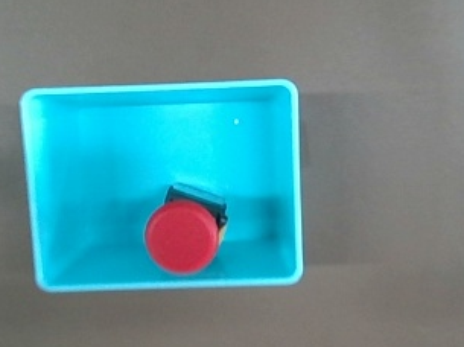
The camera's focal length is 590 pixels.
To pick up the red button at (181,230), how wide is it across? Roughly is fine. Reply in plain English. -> Approximately 37 millimeters.
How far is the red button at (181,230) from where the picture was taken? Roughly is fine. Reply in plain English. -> Around 299 millimeters.
